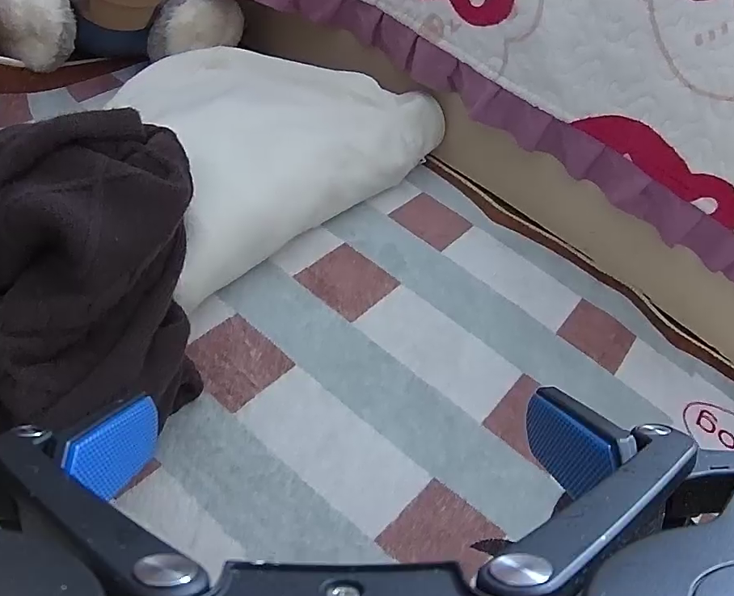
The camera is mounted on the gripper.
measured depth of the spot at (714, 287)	21 inches
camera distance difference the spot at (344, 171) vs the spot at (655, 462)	17 inches
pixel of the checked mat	(393, 348)
